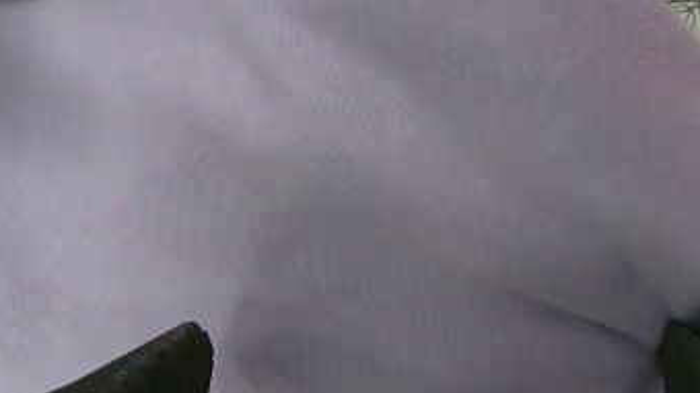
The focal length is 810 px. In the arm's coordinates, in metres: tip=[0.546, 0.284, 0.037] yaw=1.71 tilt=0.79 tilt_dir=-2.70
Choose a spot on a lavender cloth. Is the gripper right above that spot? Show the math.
Lavender cloth: at (332, 99)
Where the gripper would land: (437, 338)
Gap right in the picture ≈ -0.019 m
Gap up in the picture ≈ 0.045 m
Picture right, in the arm's axes = (cos(yaw), sin(yaw)) = (cos(1.71), sin(1.71)) = (-0.139, 0.990)
Picture up, in the arm's axes = (-sin(yaw), cos(yaw)) = (-0.990, -0.139)
Move = gap right × picture right + gap up × picture up = -0.019 × (-0.139, 0.990) + 0.045 × (-0.990, -0.139) = (-0.042, -0.025) m
Target = tip + move = (0.546, 0.284) + (-0.042, -0.025) = (0.504, 0.259) m
Distance to move = √((-0.042)² + (-0.025)²) = 0.049 m
Lined up (within 0.02 m)? 0.049 ≥ 0.02, so no
